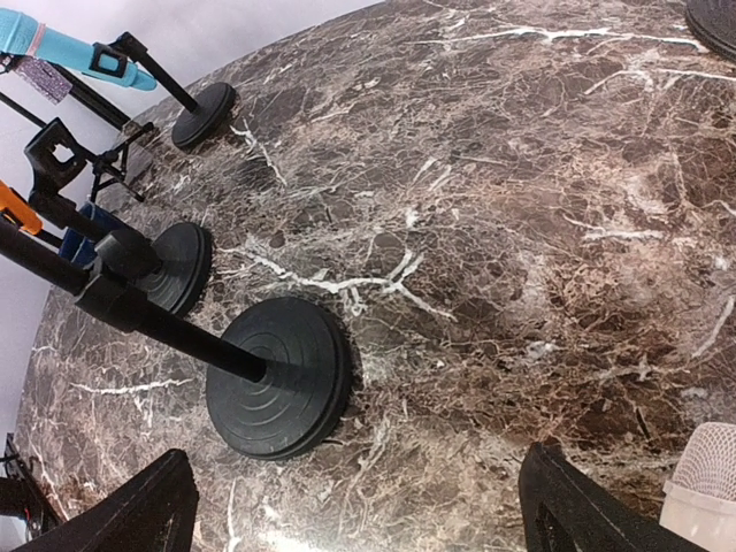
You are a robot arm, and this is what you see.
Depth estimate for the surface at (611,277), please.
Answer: I'd say 0.182 m.
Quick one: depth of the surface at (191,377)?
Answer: 0.304 m or so.
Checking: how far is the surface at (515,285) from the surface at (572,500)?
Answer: I'd say 0.154 m.
